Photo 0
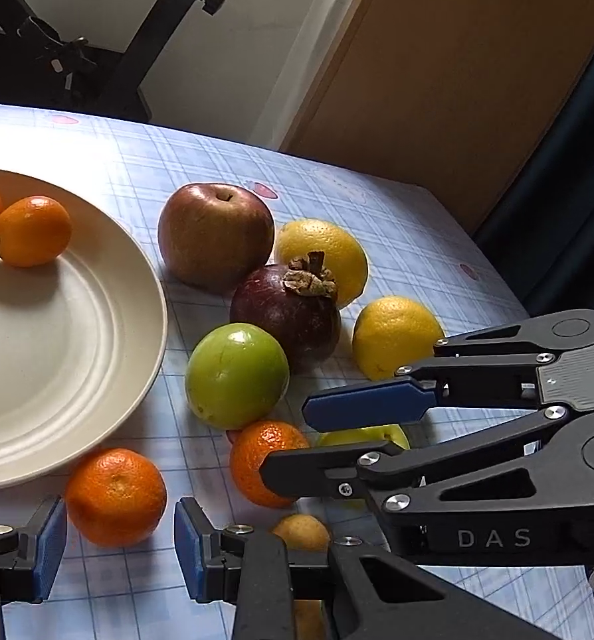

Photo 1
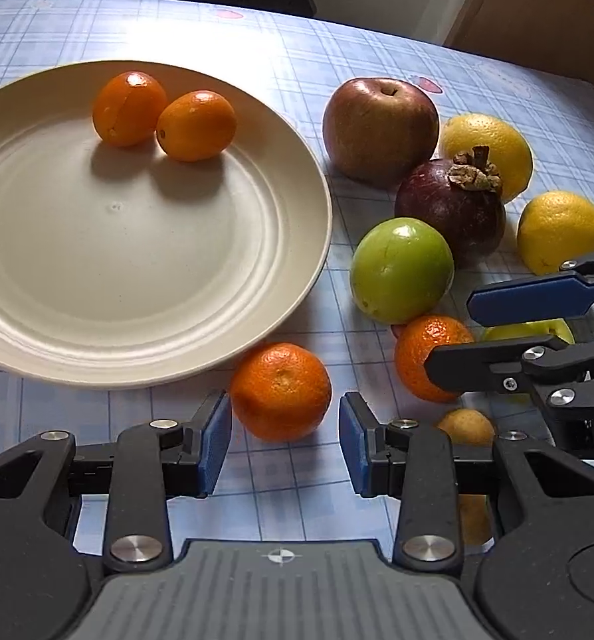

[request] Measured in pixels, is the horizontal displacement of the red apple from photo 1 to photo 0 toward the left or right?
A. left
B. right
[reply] A
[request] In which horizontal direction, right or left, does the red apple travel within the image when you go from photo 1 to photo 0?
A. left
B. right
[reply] A
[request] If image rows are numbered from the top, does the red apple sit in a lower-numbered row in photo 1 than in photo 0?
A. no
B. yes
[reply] B
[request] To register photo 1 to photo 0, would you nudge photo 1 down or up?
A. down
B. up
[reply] A
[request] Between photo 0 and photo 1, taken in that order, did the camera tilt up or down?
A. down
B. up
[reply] A
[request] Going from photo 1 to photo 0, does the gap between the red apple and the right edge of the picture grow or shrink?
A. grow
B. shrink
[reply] A
